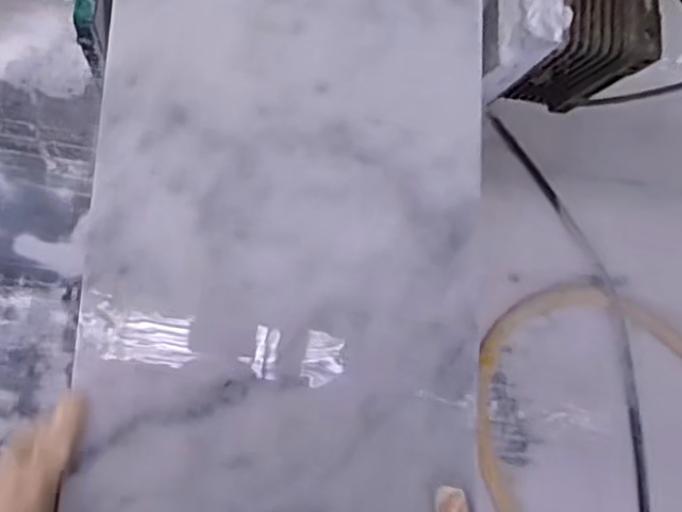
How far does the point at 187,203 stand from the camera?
21.02 inches

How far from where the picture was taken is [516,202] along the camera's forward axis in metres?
1.350

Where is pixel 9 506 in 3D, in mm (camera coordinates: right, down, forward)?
(-219, 165, 444)

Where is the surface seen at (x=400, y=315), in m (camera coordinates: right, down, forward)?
(0.041, 0.044, 0.554)

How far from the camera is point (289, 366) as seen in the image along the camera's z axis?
0.534 m

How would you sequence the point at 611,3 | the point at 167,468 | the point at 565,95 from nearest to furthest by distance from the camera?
the point at 167,468 < the point at 611,3 < the point at 565,95

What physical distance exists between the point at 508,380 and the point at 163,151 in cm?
97.2

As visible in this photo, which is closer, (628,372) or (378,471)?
(378,471)

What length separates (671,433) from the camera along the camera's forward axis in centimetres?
136.7

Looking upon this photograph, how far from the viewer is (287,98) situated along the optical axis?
55.3 cm

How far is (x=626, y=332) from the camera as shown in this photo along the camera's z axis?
1.377 m

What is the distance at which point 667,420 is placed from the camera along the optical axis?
4.482 feet

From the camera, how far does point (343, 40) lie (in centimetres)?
56.4

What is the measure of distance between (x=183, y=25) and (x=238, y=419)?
0.310 meters

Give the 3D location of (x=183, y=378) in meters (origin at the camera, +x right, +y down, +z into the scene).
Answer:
(-0.117, 0.090, 0.514)

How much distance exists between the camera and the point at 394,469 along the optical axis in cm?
53.9

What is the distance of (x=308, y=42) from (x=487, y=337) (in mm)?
885

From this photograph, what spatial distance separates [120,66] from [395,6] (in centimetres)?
22.6

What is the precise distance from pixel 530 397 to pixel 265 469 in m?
0.925

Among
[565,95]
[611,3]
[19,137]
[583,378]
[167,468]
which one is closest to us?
[167,468]

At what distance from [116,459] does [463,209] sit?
0.320 m

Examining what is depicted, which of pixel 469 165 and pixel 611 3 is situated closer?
pixel 469 165
